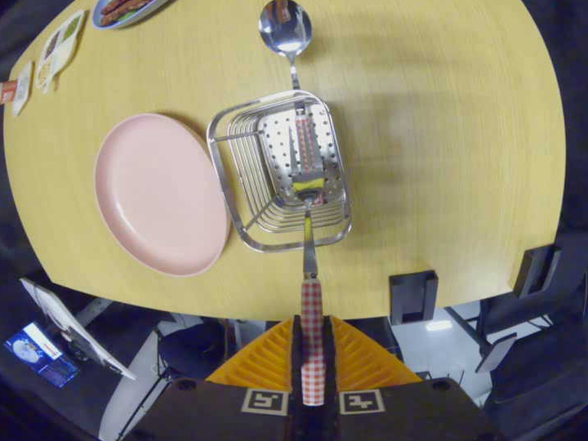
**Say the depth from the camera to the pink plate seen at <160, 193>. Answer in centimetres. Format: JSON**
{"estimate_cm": 28.1}

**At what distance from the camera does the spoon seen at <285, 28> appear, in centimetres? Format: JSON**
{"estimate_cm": 13.8}

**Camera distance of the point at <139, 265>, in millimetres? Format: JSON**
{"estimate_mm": 345}

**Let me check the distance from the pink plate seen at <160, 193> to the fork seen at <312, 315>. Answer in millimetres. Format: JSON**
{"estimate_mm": 243}

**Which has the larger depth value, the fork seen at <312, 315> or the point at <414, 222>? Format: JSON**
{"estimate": "point at <414, 222>"}

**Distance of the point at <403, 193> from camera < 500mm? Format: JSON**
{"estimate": true}

